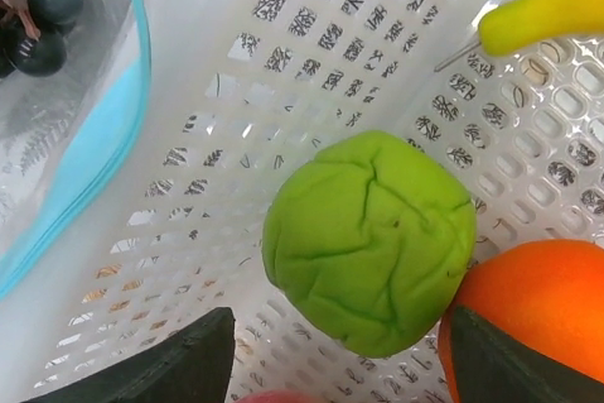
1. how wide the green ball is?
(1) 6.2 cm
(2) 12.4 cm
1
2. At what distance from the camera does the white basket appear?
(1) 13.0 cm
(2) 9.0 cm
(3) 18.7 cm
1
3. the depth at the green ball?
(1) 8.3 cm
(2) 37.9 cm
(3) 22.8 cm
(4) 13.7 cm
4
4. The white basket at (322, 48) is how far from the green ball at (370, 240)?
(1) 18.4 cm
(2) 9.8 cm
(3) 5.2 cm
3
